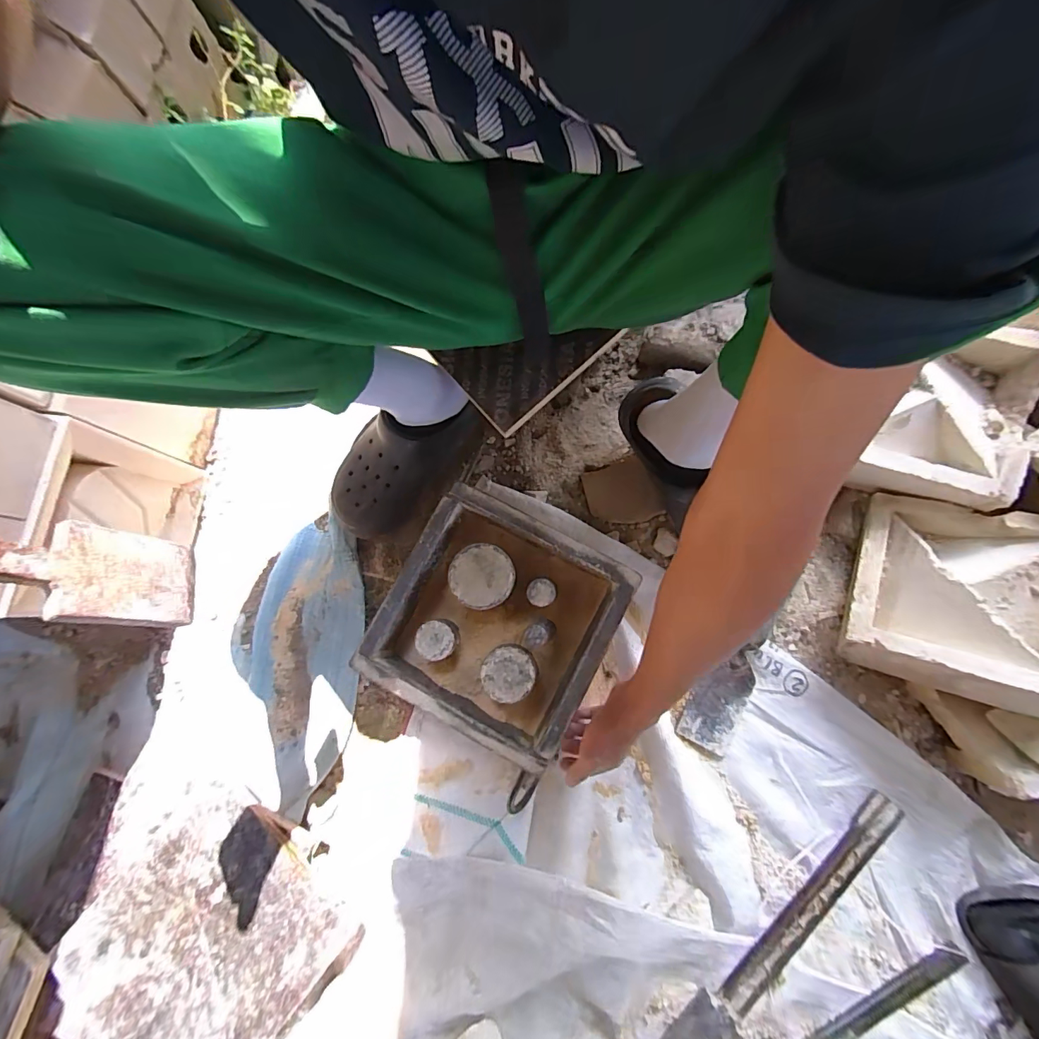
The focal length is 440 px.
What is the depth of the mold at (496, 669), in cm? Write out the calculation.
Edges: (639, 579), (508, 805)
Physical span ≈ 30.3 cm
Apparent span = √((639 - 508)² + (805 - 579)²) = 261 px
Depth = focal length · physical span / apparent span = 440 · 30.3 / 261 = 51.1 cm
